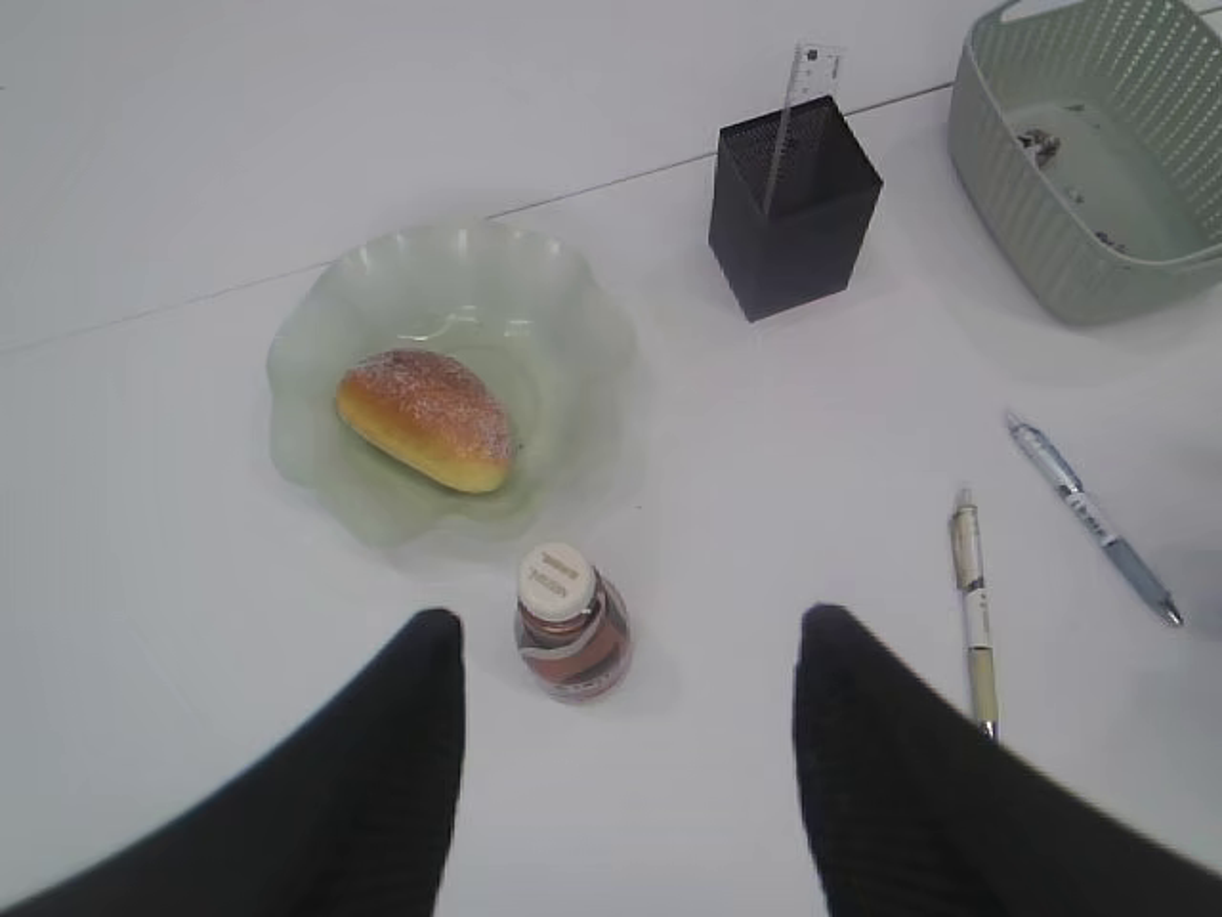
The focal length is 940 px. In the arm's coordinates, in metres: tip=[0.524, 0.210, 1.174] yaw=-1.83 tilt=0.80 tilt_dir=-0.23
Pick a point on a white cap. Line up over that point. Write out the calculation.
White cap: pixel (558, 577)
Where the gripper would land: (638, 820)
Offset right in the image ≈ -0.032 m
Offset up in the image ≈ 0.083 m
Image right, in the arm's axes = (cos(yaw), sin(yaw)) = (cos(-1.83), sin(-1.83)) = (-0.256, -0.967)
Image up, in the arm's axes = (-sin(yaw), cos(yaw)) = (0.967, -0.256)
Move = offset right × image right + offset up × image up = -0.032 × (-0.256, -0.967) + 0.083 × (0.967, -0.256) = (0.088, 0.010) m
Target = tip + move = (0.524, 0.210) + (0.088, 0.010) = (0.612, 0.220) m
Distance to move = √(0.088² + 0.010²) = 0.089 m
Already lined up (within 0.02 m)? 0.089 ≥ 0.02, so no
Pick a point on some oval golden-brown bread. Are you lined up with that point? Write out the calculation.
Oval golden-brown bread: pixel (422, 415)
Where the gripper would land: (638, 820)
Offset right in the image ≈ -0.123 m
Offset up in the image ≈ 0.206 m
Image right, in the arm's axes = (cos(yaw), sin(yaw)) = (cos(-1.83), sin(-1.83)) = (-0.256, -0.967)
Image up, in the arm's axes = (-sin(yaw), cos(yaw)) = (0.967, -0.256)
Move = offset right × image right + offset up × image up = -0.123 × (-0.256, -0.967) + 0.206 × (0.967, -0.256) = (0.231, 0.066) m
Target = tip + move = (0.524, 0.210) + (0.231, 0.066) = (0.755, 0.276) m
Distance to move = √(0.231² + 0.066²) = 0.240 m
Lined up (within 0.02 m)? 0.240 ≥ 0.02, so no
